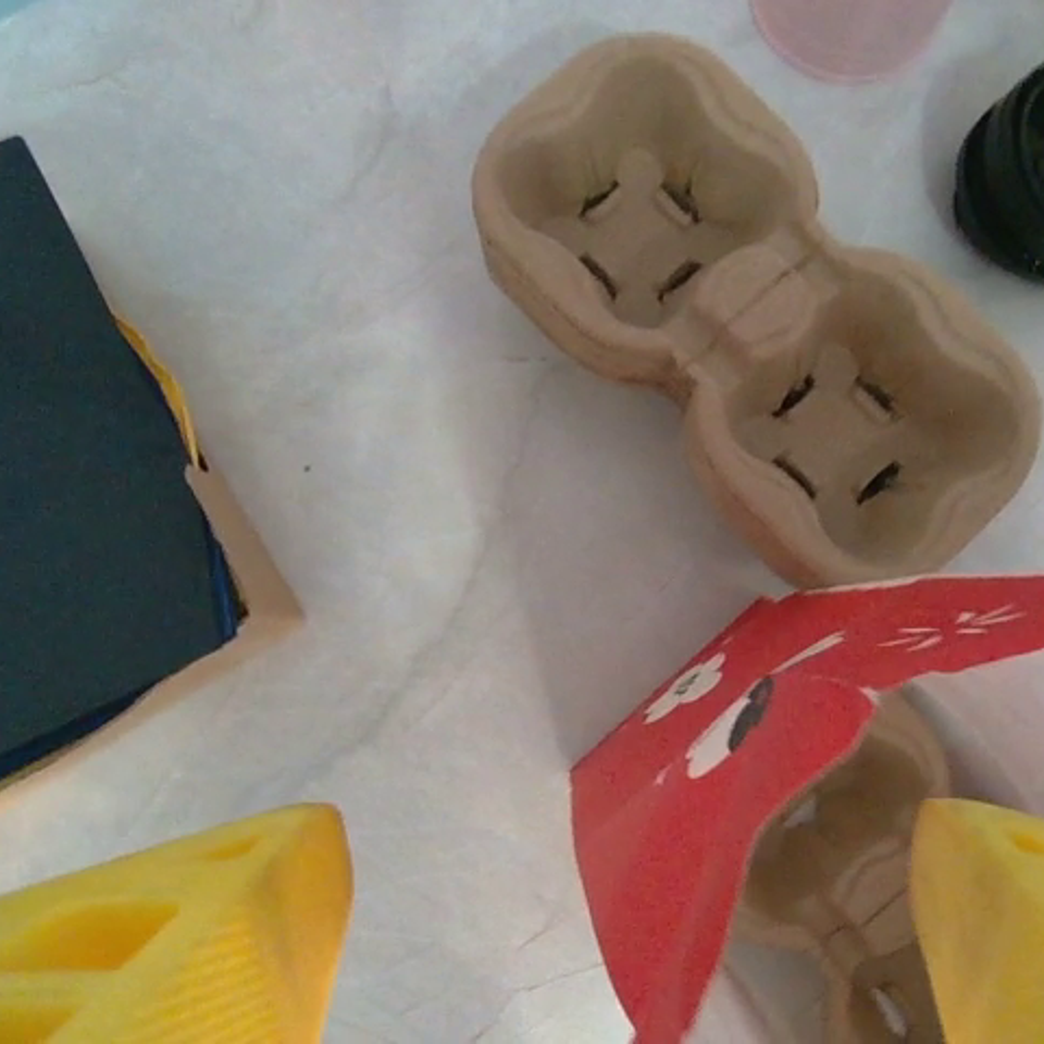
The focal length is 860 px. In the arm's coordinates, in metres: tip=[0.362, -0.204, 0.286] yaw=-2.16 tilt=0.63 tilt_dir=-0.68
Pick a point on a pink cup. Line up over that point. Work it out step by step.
Pink cup: at (829, 38)
Going straight down, the gripper lands at: (581, 722)
Error right in the image ≈ 0.111 m
Error up in the image ≈ 0.300 m
Image right, in the arm's axes = (cos(yaw), sin(yaw)) = (cos(-2.16), sin(-2.16)) = (-0.556, -0.831)
Image up, in the arm's axes = (-sin(yaw), cos(yaw)) = (0.831, -0.556)
Move = error right × image right + error up × image up = 0.111 × (-0.556, -0.831) + 0.300 × (0.831, -0.556) = (0.188, -0.259) m
Target = tip + move = (0.362, -0.204) + (0.188, -0.259) = (0.550, -0.463) m
Length of the move = √(0.188² + (-0.259)²) = 0.320 m
Lined up to begin with (within 0.02 m)? 0.320 ≥ 0.02, so no
